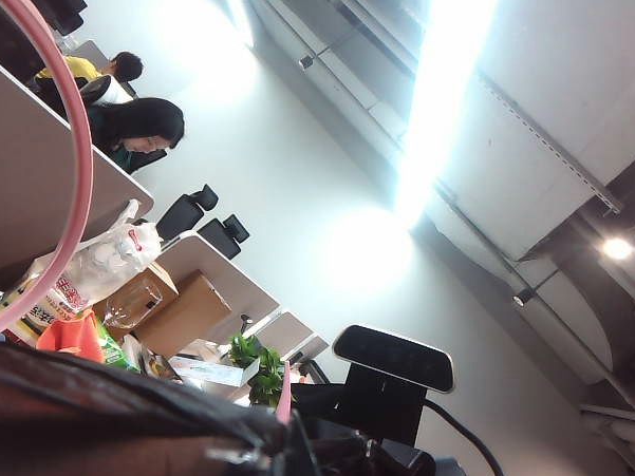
Is pixel x=363, y=250 at a shallower depth than pixel x=373, y=381? Yes or no?
=> no
the camera and pixel x=344, y=135 more than 14 meters apart? Yes or no?
=> no
How much distance separates the camera from pixel x=357, y=309? [m]
=> That's 5.00 meters.
